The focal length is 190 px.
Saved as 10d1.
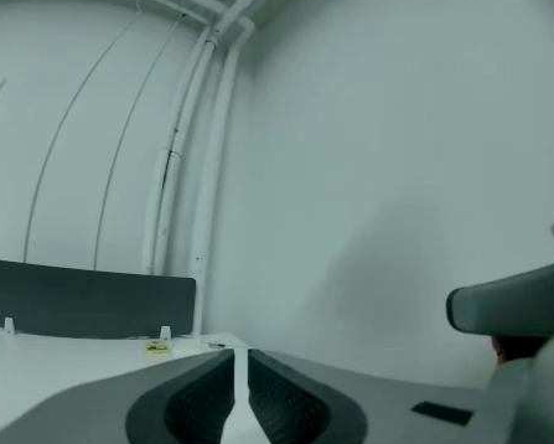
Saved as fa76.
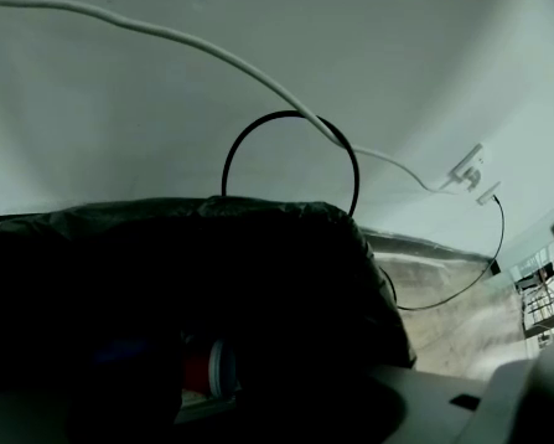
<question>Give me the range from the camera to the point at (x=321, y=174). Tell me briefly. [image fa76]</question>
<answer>That's 30.7 cm.</answer>
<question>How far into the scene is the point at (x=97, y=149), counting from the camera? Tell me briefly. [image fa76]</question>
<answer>About 17.6 cm from the camera.</answer>
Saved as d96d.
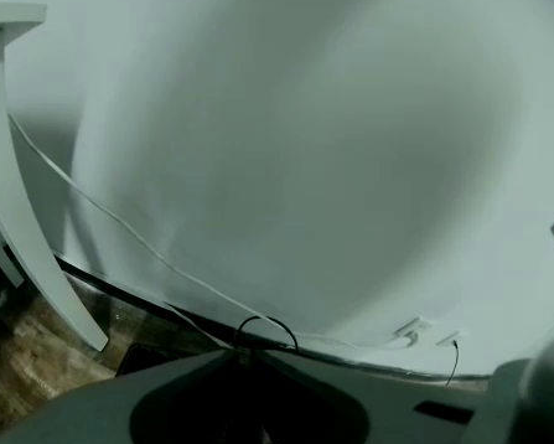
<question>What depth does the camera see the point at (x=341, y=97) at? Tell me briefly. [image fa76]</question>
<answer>Roughly 21.2 cm from the viewpoint.</answer>
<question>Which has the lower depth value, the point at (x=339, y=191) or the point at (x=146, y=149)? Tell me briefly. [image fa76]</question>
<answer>The point at (x=146, y=149) is closer.</answer>
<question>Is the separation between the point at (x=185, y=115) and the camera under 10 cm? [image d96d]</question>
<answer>Nope</answer>
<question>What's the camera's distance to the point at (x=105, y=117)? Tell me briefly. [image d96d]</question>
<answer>Roughly 22.3 cm from the viewpoint.</answer>
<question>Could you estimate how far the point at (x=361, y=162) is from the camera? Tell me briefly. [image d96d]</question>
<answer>Roughly 26.1 cm from the viewpoint.</answer>
